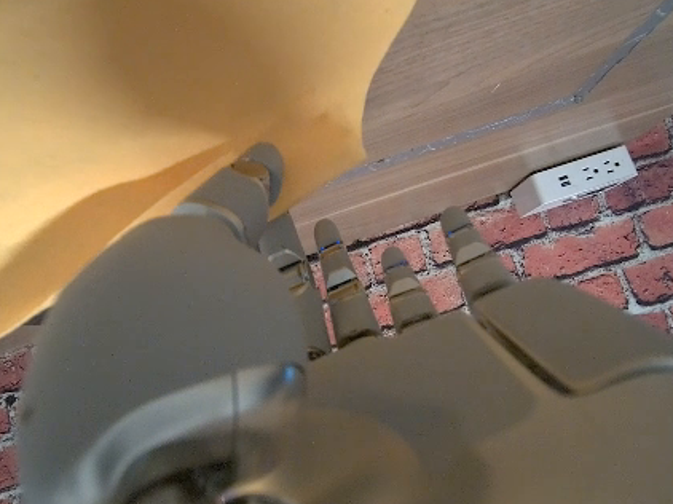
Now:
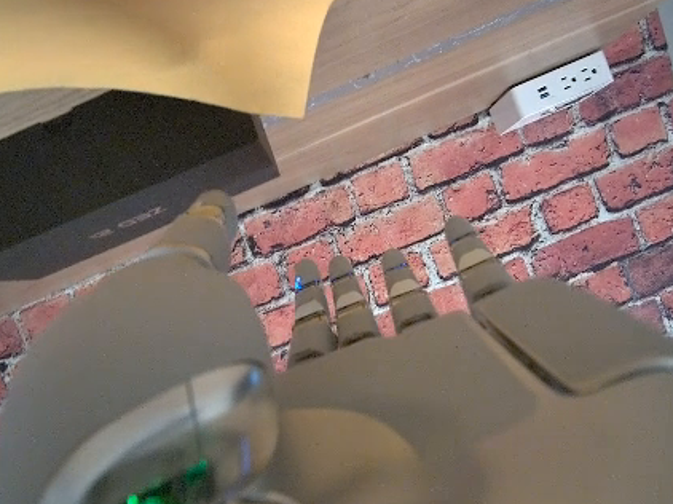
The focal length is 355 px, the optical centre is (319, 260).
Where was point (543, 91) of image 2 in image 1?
[564, 180]
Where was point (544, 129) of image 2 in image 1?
[568, 215]
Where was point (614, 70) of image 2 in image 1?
[640, 164]
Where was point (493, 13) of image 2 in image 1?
[508, 112]
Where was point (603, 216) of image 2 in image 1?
[634, 308]
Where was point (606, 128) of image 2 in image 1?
[635, 218]
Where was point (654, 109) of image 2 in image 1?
out of view
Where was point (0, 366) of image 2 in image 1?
[9, 398]
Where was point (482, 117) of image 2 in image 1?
[503, 198]
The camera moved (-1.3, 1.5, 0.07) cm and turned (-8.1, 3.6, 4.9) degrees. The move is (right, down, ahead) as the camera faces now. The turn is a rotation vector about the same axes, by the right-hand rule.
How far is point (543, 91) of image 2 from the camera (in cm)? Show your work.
Match in image 1: (564, 180)
Lens distortion: small, but non-square pixels can throw off triangulation
Depth by eye: about 49.5 cm
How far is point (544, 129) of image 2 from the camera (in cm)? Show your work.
Match in image 1: (568, 215)
Lens distortion: small, but non-square pixels can throw off triangulation
Depth by eye: about 58.3 cm
